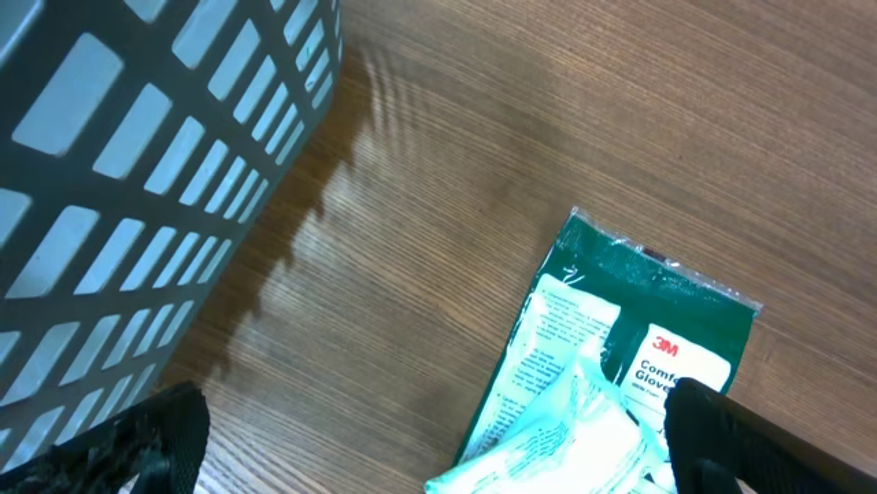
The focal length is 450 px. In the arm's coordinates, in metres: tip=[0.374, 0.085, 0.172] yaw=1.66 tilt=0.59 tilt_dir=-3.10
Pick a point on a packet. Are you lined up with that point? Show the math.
Packet: at (613, 294)
Where the gripper would land: (427, 342)
Gap right in the image: about 0.113 m
Gap up in the image: about 0.031 m
Image right, in the arm's axes = (cos(yaw), sin(yaw)) = (cos(1.66), sin(1.66)) = (-0.089, 0.996)
Image up, in the arm's axes = (-sin(yaw), cos(yaw)) = (-0.996, -0.089)
Move = gap right * image right + gap up * image up = 0.113 * (-0.089, 0.996) + 0.031 * (-0.996, -0.089) = (-0.041, 0.110) m
New position = tip + move = (0.374, 0.085) + (-0.041, 0.110) = (0.333, 0.195) m
Distance to move = sqrt((-0.041)^2 + 0.110^2) = 0.117 m
Lined up (within 0.02 m)? 0.117 >= 0.02, so no
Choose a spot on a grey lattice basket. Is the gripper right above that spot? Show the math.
Grey lattice basket: at (166, 93)
Where the gripper would land: (427, 342)
Gap right in the image: about -0.075 m
Gap up in the image: about 0.078 m
Image right, in the arm's axes = (cos(yaw), sin(yaw)) = (cos(1.66), sin(1.66)) = (-0.089, 0.996)
Image up, in the arm's axes = (-sin(yaw), cos(yaw)) = (-0.996, -0.089)
Move = gap right * image right + gap up * image up = -0.075 * (-0.089, 0.996) + 0.078 * (-0.996, -0.089) = (-0.071, -0.082) m
New position = tip + move = (0.374, 0.085) + (-0.071, -0.082) = (0.303, 0.003) m
Distance to move = sqrt((-0.071)^2 + (-0.082)^2) = 0.108 m
Lined up (within 0.02 m)? 0.108 >= 0.02, so no
